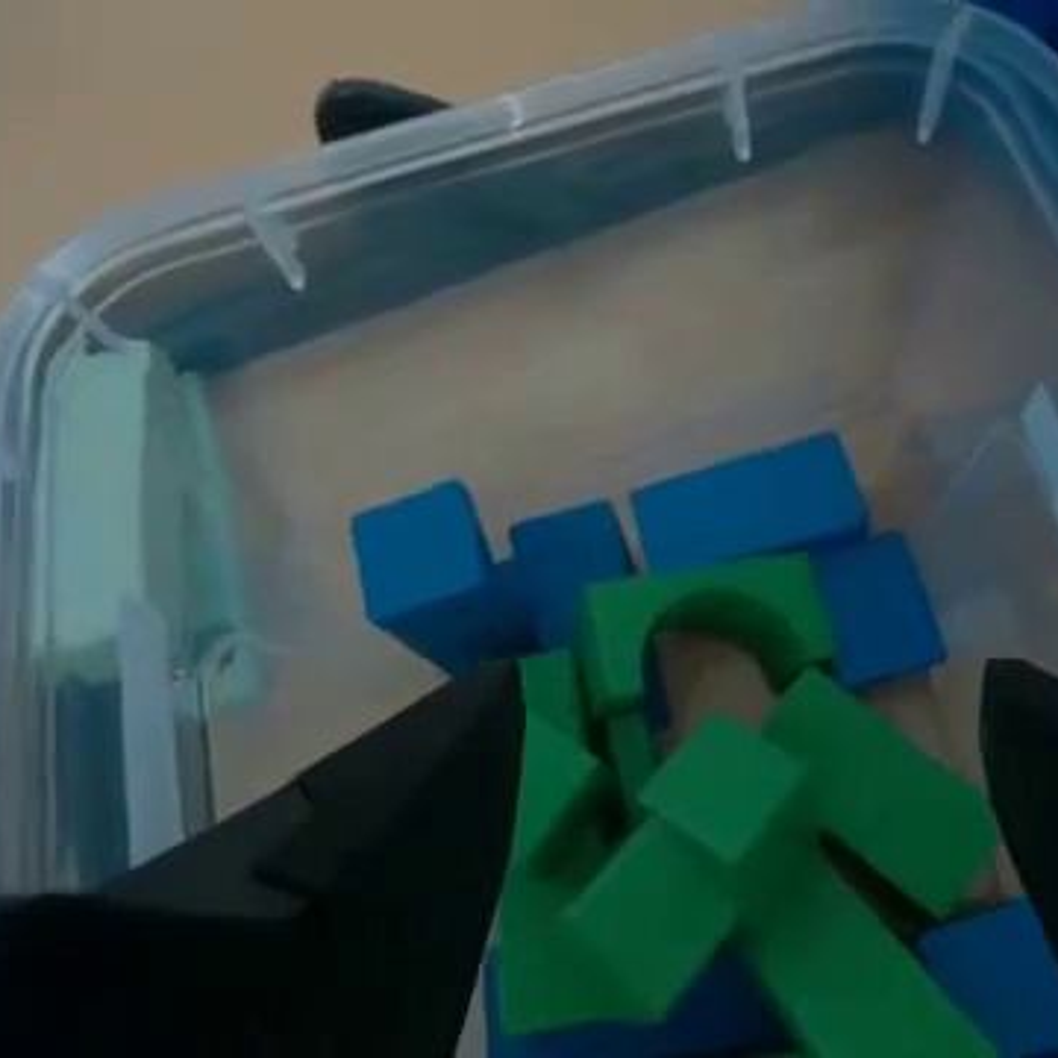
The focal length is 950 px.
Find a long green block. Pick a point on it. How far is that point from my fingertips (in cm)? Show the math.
Where the fingertips would meet: pixel (762, 703), depth ~ 11.0 cm
Long green block: pixel (650, 915), depth ~ 20.3 cm
Forward = object depth - fingertip depth = 20.3 - 11.0 = 9.3 cm
Right of the fingertips ~ -1.5 cm
Down from the fingertips ~ 6.2 cm
Distance = sqrt(forward**2 + right**2 + down**2) = sqrt(9.3**2 + (-1.5)**2 + 6.2**2) = 11.3 cm
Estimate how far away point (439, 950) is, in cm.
7.9
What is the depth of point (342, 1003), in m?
0.061
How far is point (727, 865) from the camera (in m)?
0.200
